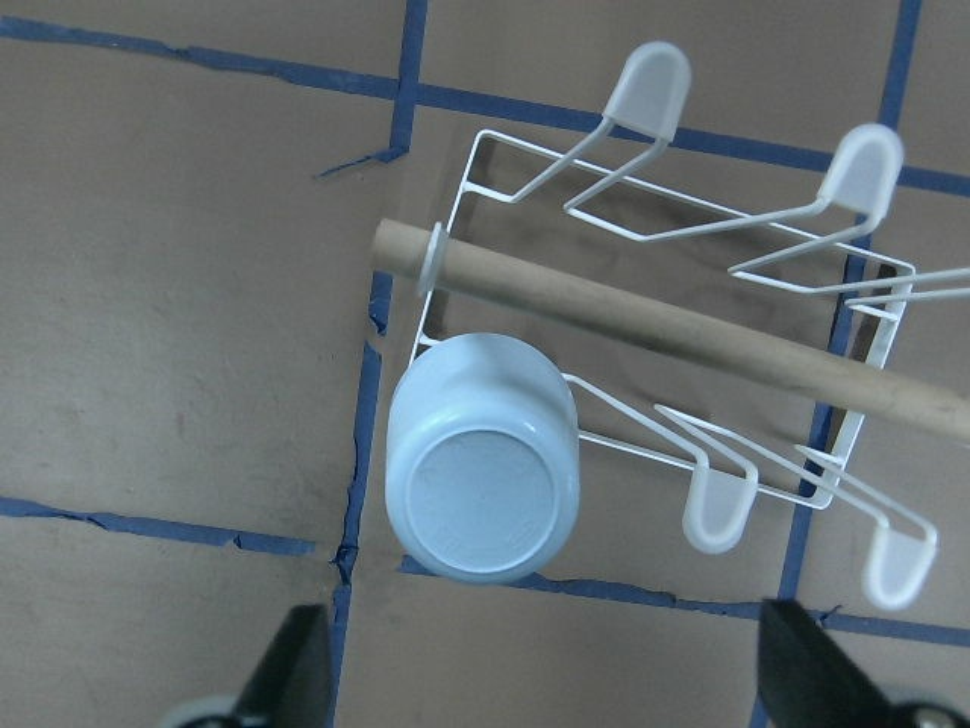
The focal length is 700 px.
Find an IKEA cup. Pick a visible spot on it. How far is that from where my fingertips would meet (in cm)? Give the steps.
Where the fingertips would meet: pixel (541, 623), depth ≈ 16.0 cm
IKEA cup: pixel (482, 478), depth ≈ 20.1 cm
Forward = object depth - fingertip depth = 20.1 - 16.0 = 4.1 cm
Right of the fingertips ≈ -1.4 cm
Down from the fingertips ≈ -2.6 cm
Total distance = √(forward² + right² + down²) = √(4.1² + (-1.4)² + (-2.6)²) = 5.1 cm
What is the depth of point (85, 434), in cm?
35.9
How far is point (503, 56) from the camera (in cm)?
34.1
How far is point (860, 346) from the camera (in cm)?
36.3
